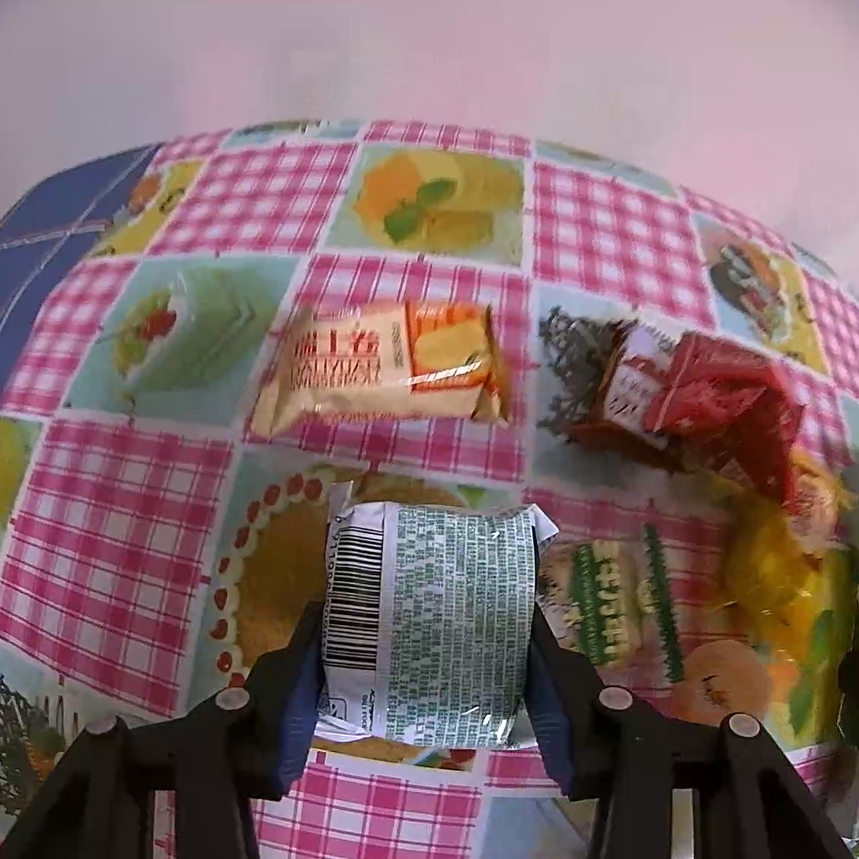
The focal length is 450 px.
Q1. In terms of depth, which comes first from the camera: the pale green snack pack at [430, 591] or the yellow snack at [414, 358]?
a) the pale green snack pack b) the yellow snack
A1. a)

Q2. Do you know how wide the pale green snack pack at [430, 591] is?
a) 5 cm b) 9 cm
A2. a)

